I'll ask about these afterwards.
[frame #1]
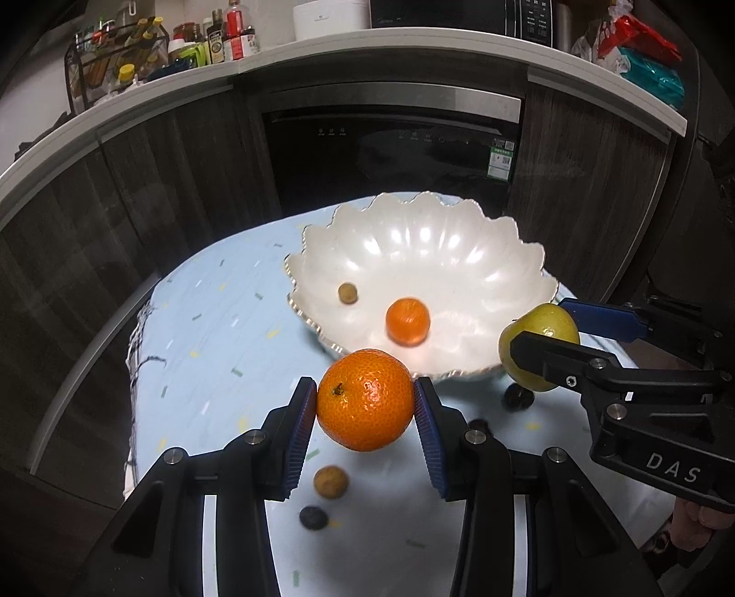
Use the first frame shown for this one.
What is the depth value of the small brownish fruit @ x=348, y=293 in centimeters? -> 30.7
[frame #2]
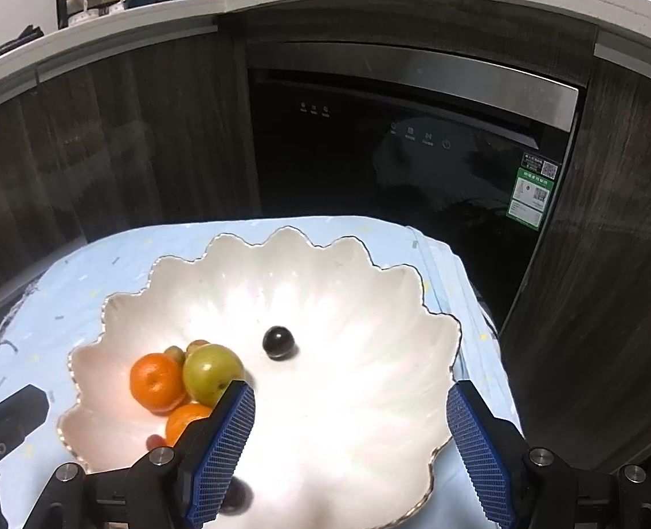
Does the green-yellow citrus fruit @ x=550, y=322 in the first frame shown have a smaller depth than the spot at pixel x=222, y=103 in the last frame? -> yep
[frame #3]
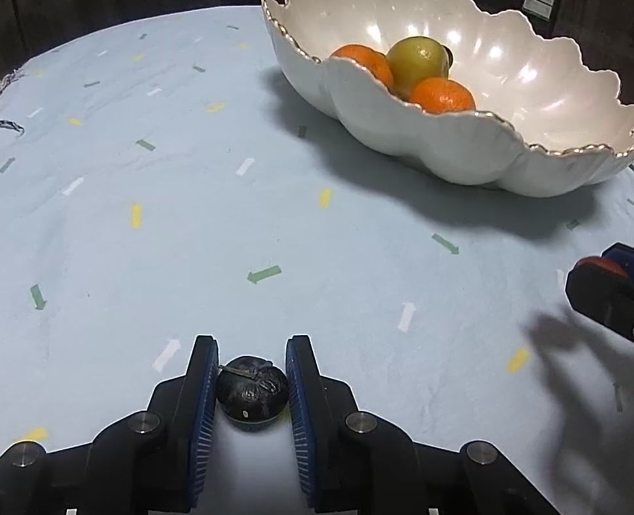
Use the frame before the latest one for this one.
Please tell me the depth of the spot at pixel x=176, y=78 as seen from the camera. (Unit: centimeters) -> 55.8
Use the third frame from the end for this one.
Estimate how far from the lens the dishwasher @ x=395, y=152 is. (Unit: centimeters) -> 50.8
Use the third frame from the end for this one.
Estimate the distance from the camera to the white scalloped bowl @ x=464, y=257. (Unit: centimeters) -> 34.5
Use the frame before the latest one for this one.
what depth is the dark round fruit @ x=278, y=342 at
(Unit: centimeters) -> 27.2
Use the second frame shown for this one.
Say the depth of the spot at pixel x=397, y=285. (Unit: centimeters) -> 26.8
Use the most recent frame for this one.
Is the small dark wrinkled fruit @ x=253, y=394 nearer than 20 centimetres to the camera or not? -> yep
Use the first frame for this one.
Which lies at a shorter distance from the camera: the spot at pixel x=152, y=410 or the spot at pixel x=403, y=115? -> spot at pixel x=152, y=410
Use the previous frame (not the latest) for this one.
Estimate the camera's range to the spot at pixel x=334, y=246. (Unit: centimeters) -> 30.7
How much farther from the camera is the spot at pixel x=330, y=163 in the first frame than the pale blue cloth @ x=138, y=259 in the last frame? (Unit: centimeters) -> 43.0
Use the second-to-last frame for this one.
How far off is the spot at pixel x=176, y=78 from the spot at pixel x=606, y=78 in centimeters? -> 66.8
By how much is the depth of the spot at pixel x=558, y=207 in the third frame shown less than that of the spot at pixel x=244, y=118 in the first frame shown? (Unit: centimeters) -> 32.0
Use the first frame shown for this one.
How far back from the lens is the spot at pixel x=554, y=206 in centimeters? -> 42.5
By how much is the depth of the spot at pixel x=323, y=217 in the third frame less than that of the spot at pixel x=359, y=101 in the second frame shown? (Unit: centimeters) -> 27.0
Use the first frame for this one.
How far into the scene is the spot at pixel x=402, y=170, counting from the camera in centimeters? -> 53.5
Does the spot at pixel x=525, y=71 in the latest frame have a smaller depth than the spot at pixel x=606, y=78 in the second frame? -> nope
